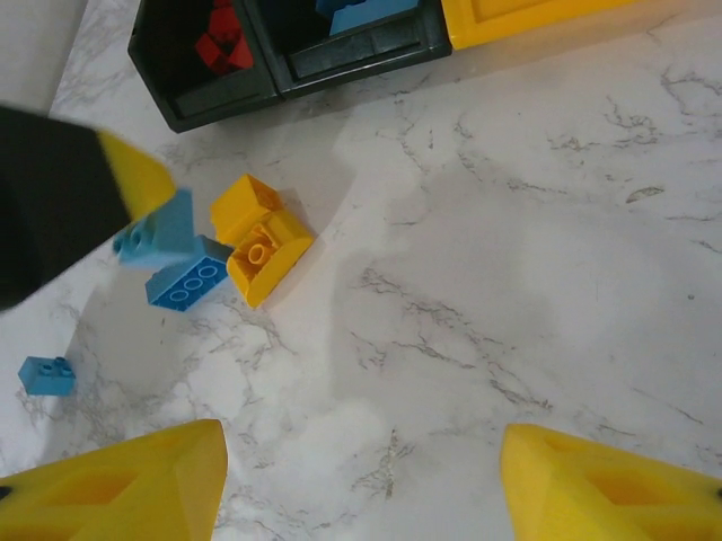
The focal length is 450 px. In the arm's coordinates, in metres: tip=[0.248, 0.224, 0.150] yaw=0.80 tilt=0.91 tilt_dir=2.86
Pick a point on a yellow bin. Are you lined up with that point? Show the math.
Yellow bin: pixel (530, 17)
Going straight down, the gripper lands at: (517, 437)
Offset right in the picture ≈ 0.038 m
Offset up in the picture ≈ 0.197 m
Picture right, in the arm's axes = (cos(yaw), sin(yaw)) = (cos(0.80), sin(0.80)) = (0.697, 0.717)
Picture up, in the arm's axes = (-sin(yaw), cos(yaw)) = (-0.717, 0.697)
Move = offset right * picture right + offset up * picture up = 0.038 * (0.697, 0.717) + 0.197 * (-0.717, 0.697) = (-0.115, 0.165) m
Target = tip + move = (0.248, 0.224) + (-0.115, 0.165) = (0.133, 0.389) m
Distance to move = sqrt((-0.115)^2 + 0.165^2) = 0.201 m
Lined up (within 0.02 m)? 0.201 >= 0.02, so no
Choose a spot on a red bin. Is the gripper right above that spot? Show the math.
Red bin: pixel (203, 107)
Going straight down, the gripper lands at: (517, 437)
Offset right in the picture ≈ -0.202 m
Offset up in the picture ≈ 0.241 m
Picture right, in the arm's axes = (cos(yaw), sin(yaw)) = (cos(0.80), sin(0.80)) = (0.697, 0.717)
Picture up, in the arm's axes = (-sin(yaw), cos(yaw)) = (-0.717, 0.697)
Move = offset right * picture right + offset up * picture up = -0.202 * (0.697, 0.717) + 0.241 * (-0.717, 0.697) = (-0.314, 0.023) m
Target = tip + move = (0.248, 0.224) + (-0.314, 0.023) = (-0.066, 0.247) m
Distance to move = sqrt((-0.314)^2 + 0.023^2) = 0.315 m
Lined up (within 0.02 m)? 0.315 >= 0.02, so no
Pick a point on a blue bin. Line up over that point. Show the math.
Blue bin: pixel (355, 62)
Going straight down, the gripper lands at: (517, 437)
Offset right in the picture ≈ -0.063 m
Offset up in the picture ≈ 0.215 m
Picture right, in the arm's axes = (cos(yaw), sin(yaw)) = (cos(0.80), sin(0.80)) = (0.697, 0.717)
Picture up, in the arm's axes = (-sin(yaw), cos(yaw)) = (-0.717, 0.697)
Move = offset right * picture right + offset up * picture up = -0.063 * (0.697, 0.717) + 0.215 * (-0.717, 0.697) = (-0.198, 0.105) m
Target = tip + move = (0.248, 0.224) + (-0.198, 0.105) = (0.050, 0.329) m
Distance to move = sqrt((-0.198)^2 + 0.105^2) = 0.224 m
Lined up before the move (within 0.02 m)? 0.224 >= 0.02, so no
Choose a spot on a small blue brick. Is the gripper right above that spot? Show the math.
Small blue brick: pixel (47, 374)
Going straight down, the gripper lands at: (517, 437)
Offset right in the picture ≈ -0.383 m
Offset up in the picture ≈ 0.047 m
Picture right, in the arm's axes = (cos(yaw), sin(yaw)) = (cos(0.80), sin(0.80)) = (0.697, 0.717)
Picture up, in the arm's axes = (-sin(yaw), cos(yaw)) = (-0.717, 0.697)
Move = offset right * picture right + offset up * picture up = -0.383 * (0.697, 0.717) + 0.047 * (-0.717, 0.697) = (-0.301, -0.242) m
Target = tip + move = (0.248, 0.224) + (-0.301, -0.242) = (-0.053, -0.018) m
Distance to move = sqrt((-0.301)^2 + (-0.242)^2) = 0.386 m
Lined up (within 0.02 m)? 0.386 >= 0.02, so no
